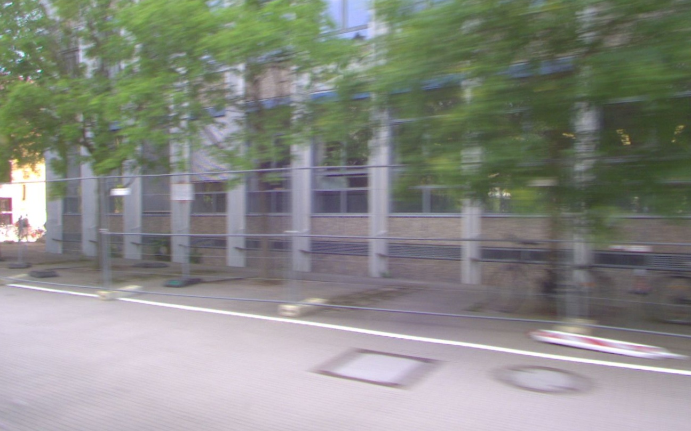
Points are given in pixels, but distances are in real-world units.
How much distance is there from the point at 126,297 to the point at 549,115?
6.97m

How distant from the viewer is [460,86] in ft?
19.9

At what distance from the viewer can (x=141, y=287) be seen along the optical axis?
8959 mm

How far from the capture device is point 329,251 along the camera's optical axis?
16407mm

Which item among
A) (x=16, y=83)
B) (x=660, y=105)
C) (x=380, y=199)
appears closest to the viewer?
(x=660, y=105)

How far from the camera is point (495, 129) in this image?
17.1 feet

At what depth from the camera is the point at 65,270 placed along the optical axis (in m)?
12.3

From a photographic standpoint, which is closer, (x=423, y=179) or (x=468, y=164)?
(x=468, y=164)

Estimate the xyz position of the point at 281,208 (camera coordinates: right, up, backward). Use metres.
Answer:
(-2.15, 0.22, -17.44)

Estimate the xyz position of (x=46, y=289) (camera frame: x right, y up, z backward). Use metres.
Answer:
(-5.51, -1.31, -9.43)

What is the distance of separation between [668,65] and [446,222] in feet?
31.9

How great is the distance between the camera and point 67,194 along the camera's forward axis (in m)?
10.3

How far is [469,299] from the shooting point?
8.86 metres

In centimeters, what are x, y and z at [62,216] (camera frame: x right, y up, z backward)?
(-1297, -4, -2345)

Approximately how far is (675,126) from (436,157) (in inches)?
94.1

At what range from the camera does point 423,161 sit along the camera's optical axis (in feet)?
20.7

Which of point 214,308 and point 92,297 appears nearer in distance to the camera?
point 214,308

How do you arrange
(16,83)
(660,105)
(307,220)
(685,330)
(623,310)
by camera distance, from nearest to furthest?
1. (660,105)
2. (685,330)
3. (623,310)
4. (16,83)
5. (307,220)

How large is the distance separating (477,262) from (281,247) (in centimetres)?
663

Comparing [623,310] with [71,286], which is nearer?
[623,310]

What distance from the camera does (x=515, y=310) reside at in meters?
8.06

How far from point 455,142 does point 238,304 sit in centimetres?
416

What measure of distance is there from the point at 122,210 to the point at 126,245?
78.4 inches
